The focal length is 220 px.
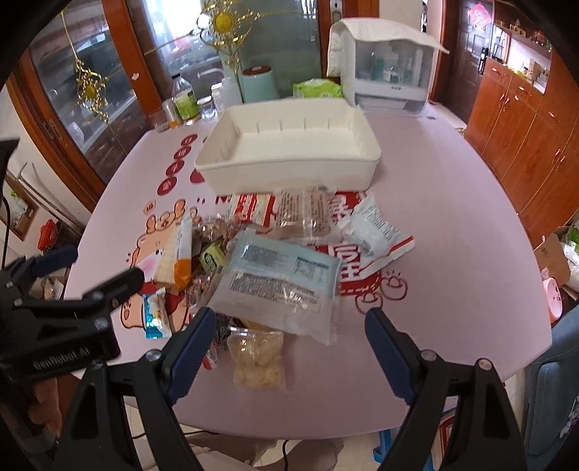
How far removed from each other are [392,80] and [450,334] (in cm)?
59.5

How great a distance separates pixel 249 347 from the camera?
22.4 cm

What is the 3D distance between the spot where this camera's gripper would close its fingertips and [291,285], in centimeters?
11.7

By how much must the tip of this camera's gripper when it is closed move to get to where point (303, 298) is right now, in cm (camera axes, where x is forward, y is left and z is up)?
(11.0, -1.4, -1.7)

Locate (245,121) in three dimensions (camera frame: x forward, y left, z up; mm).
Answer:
(468, 110, 313)

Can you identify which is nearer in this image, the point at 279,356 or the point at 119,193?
the point at 279,356

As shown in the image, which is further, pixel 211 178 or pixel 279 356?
pixel 211 178

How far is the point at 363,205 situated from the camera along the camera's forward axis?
309 mm

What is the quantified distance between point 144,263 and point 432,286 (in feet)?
1.590

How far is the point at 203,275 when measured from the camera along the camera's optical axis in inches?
11.56

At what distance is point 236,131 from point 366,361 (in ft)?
1.802

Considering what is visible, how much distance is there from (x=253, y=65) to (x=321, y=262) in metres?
0.690

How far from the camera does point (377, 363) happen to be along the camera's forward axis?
23.7 centimetres

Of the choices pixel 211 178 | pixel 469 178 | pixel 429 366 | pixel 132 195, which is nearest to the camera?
pixel 429 366

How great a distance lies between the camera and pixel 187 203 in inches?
15.90

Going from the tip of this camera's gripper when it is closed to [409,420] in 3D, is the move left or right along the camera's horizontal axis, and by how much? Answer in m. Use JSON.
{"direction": "right", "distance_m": 0.035}

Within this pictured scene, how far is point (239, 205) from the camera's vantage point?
363 millimetres

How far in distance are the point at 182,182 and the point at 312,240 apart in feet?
1.108

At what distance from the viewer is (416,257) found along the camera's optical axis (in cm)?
30.1

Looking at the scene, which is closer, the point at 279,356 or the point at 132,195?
the point at 279,356

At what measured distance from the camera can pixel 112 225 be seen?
1.348ft

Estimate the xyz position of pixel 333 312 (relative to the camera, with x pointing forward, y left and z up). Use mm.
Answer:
(275, -56, -81)

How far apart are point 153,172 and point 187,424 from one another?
1.879ft

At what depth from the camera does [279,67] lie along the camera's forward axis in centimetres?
55.1

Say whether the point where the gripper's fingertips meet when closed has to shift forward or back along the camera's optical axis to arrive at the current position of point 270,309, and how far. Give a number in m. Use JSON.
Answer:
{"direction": "forward", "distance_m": 0.102}

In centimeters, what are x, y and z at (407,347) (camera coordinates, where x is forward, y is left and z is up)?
(8.0, -5.1, -4.3)

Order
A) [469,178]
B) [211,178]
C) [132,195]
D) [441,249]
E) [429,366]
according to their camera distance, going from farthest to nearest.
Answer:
[132,195], [469,178], [211,178], [441,249], [429,366]
